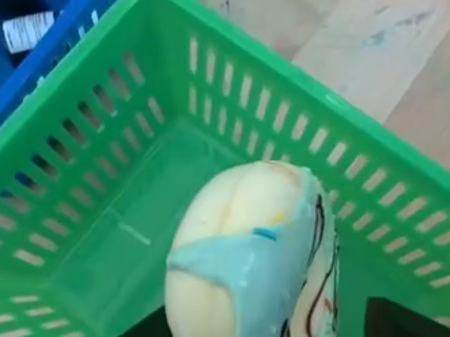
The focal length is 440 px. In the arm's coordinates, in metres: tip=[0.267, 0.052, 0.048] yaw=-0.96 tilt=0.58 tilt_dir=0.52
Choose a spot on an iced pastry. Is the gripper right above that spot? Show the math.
Iced pastry: pixel (253, 306)
Spot straight below the gripper: (276, 312)
Error right in the picture ≈ -0.008 m
Error up in the picture ≈ -0.001 m
Picture right, in the arm's axes = (cos(yaw), sin(yaw)) = (cos(-0.96), sin(-0.96)) = (0.574, -0.819)
Picture up, in the arm's axes = (-sin(yaw), cos(yaw)) = (0.819, 0.574)
Move = error right · picture right + error up · picture up = -0.008 · (0.574, -0.819) + (-0.001) · (0.819, 0.574) = (-0.005, 0.006) m
Goal = tip + move = (0.267, 0.052) + (-0.005, 0.006) = (0.262, 0.058) m
Length of the move = √((-0.005)² + 0.006²) = 0.008 m
Lined up (within 0.02 m)? 0.008 < 0.02, so yes
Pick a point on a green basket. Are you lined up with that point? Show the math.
Green basket: pixel (41, 258)
Spot straight below the gripper: (276, 312)
Error right in the picture ≈ -0.077 m
Error up in the picture ≈ 0.021 m
Picture right, in the arm's axes = (cos(yaw), sin(yaw)) = (cos(-0.96), sin(-0.96)) = (0.574, -0.819)
Picture up, in the arm's axes = (-sin(yaw), cos(yaw)) = (0.819, 0.574)
Move = error right · picture right + error up · picture up = -0.077 · (0.574, -0.819) + 0.021 · (0.819, 0.574) = (-0.027, 0.075) m
Goal = tip + move = (0.267, 0.052) + (-0.027, 0.075) = (0.240, 0.127) m
Length of the move = √((-0.027)² + 0.075²) = 0.080 m
Lined up (within 0.02 m)? 0.080 ≥ 0.02, so no
